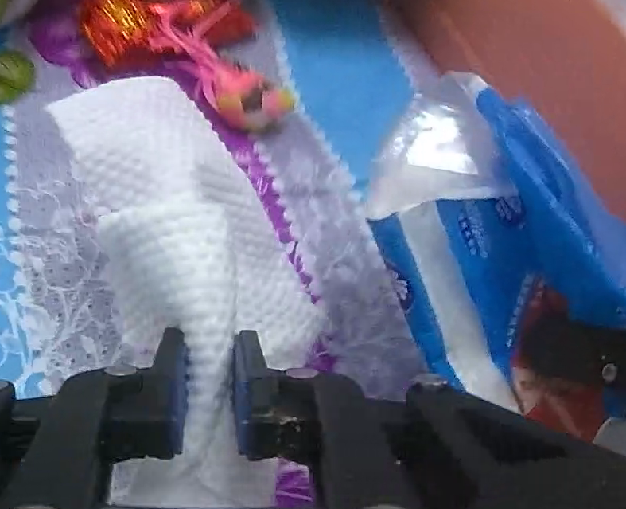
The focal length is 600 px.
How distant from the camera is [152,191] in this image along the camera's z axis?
0.15 m

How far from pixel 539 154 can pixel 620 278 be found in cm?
4.5

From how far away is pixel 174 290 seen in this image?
0.461 feet

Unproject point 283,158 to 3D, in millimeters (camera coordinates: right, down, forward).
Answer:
(-14, -47, 290)

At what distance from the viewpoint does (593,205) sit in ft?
0.56

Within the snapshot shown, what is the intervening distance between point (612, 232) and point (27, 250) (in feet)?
0.70

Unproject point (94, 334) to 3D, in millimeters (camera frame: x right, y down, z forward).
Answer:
(-81, 31, 212)

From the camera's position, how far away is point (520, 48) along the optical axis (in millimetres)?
303

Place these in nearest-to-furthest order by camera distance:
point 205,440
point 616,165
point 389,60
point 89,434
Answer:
point 89,434 < point 205,440 < point 616,165 < point 389,60

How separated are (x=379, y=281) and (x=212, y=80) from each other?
4.92 inches

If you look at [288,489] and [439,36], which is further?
[439,36]

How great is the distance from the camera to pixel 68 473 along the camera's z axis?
0.216 ft

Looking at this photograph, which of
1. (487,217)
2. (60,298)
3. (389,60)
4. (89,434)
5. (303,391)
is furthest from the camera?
(389,60)

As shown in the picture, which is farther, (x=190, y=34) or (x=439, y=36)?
(x=439, y=36)

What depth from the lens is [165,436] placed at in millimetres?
91

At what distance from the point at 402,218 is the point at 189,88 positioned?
16.2 cm

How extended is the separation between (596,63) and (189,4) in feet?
0.74

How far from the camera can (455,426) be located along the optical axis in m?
0.09

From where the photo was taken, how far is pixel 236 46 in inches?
12.82

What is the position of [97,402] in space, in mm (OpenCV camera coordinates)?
(-33, 24, 87)

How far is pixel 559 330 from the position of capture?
0.567 ft

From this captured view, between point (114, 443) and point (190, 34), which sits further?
point (190, 34)

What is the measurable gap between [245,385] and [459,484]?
2.03 inches
